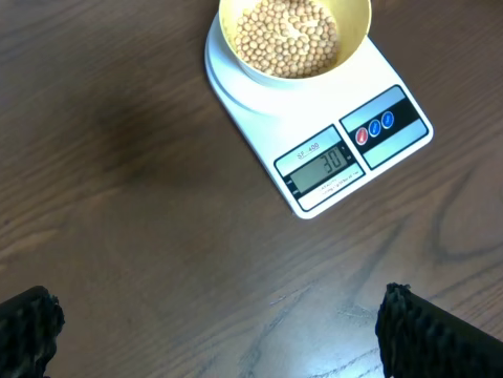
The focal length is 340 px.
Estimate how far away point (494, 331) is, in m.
0.295
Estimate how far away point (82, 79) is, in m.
0.356
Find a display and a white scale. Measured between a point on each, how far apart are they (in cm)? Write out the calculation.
Display: at (329, 162), depth ≈ 31.0 cm
White scale: at (331, 131), depth ≈ 31.2 cm
Offset across the image ≈ 2.8 cm
Depth offset = 31.2 − 31.0 = 0.2 cm
Distance = √(offset across the image² + depth offset²) = √(2.8² + 0.2²) = 2.8 cm
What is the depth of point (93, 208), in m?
0.331
